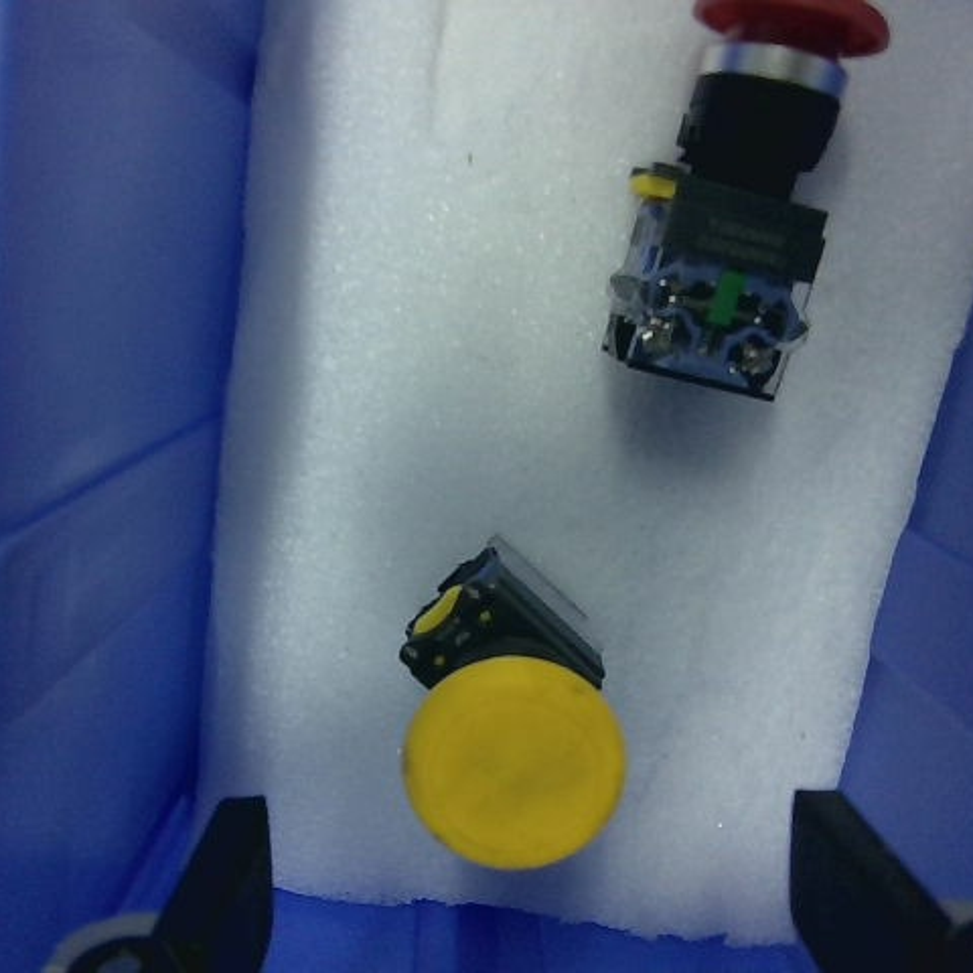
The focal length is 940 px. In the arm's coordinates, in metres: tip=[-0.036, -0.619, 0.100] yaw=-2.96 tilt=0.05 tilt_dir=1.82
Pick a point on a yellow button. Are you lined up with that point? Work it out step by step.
Yellow button: pixel (515, 749)
Going straight down, the gripper lands at: (523, 822)
Offset right in the picture ≈ -0.002 m
Offset up in the picture ≈ 0.014 m
Picture right, in the arm's axes = (cos(yaw), sin(yaw)) = (cos(-2.96), sin(-2.96)) = (-0.984, -0.181)
Picture up, in the arm's axes = (-sin(yaw), cos(yaw)) = (0.181, -0.984)
Move = offset right × picture right + offset up × picture up = -0.002 × (-0.984, -0.181) + 0.014 × (0.181, -0.984) = (0.005, -0.013) m
New position = tip + move = (-0.036, -0.619) + (0.005, -0.013) = (-0.031, -0.632) m
Length of the move = √(0.005² + (-0.013)²) = 0.014 m
Lined up (within 0.02 m)? 0.014 < 0.02, so yes
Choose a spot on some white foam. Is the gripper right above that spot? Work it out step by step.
White foam: pixel (430, 404)
Going straight down, the gripper lands at: (523, 822)
Offset right in the picture ≈ -0.016 m
Offset up in the picture ≈ 0.067 m
Picture right, in the arm's axes = (cos(yaw), sin(yaw)) = (cos(-2.96), sin(-2.96)) = (-0.984, -0.181)
Picture up, in the arm's axes = (-sin(yaw), cos(yaw)) = (0.181, -0.984)
Move = offset right × picture right + offset up × picture up = -0.016 × (-0.984, -0.181) + 0.067 × (0.181, -0.984) = (0.028, -0.063) m
New position = tip + move = (-0.036, -0.619) + (0.028, -0.063) = (-0.008, -0.682) m
Length of the move = √(0.028² + (-0.063)²) = 0.069 m
Lined up (within 0.02 m)? 0.069 ≥ 0.02, so no
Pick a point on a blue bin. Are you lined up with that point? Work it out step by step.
Blue bin: pixel (78, 130)
Going straight down, the gripper lands at: (523, 822)
Offset right in the picture ≈ -0.064 m
Offset up in the picture ≈ 0.113 m
Picture right, in the arm's axes = (cos(yaw), sin(yaw)) = (cos(-2.96), sin(-2.96)) = (-0.984, -0.181)
Picture up, in the arm's axes = (-sin(yaw), cos(yaw)) = (0.181, -0.984)
Move = offset right × picture right + offset up × picture up = -0.064 × (-0.984, -0.181) + 0.113 × (0.181, -0.984) = (0.083, -0.100) m
New position = tip + move = (-0.036, -0.619) + (0.083, -0.100) = (0.047, -0.719) m
Length of the move = √(0.083² + (-0.100)²) = 0.130 m
Lined up (within 0.02 m)? 0.130 ≥ 0.02, so no
